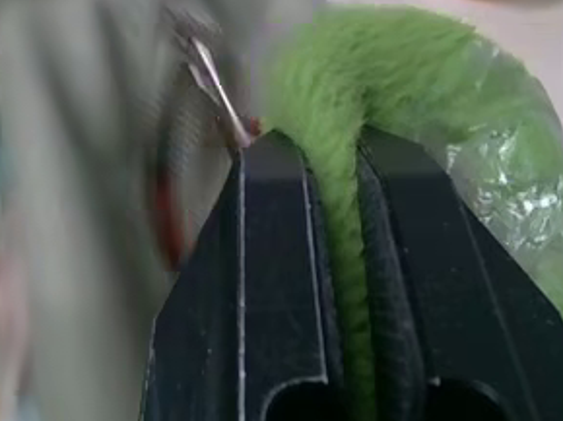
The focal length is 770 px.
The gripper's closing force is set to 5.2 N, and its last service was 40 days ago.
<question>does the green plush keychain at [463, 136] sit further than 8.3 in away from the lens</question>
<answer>No.</answer>
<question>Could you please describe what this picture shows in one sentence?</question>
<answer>Two black gripper jaws are pinching a fuzzy green item, with shiny clear plastic on the right and a blurry greyish background on the left.</answer>
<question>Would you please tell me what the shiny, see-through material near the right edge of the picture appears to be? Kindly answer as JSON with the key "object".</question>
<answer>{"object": "clear plastic"}</answer>
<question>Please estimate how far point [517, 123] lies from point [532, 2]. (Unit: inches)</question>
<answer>~13 in.</answer>
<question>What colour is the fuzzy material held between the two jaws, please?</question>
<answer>Green</answer>
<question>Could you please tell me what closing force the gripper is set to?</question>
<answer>5.2 N</answer>
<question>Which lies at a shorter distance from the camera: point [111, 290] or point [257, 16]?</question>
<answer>Point [111, 290].</answer>
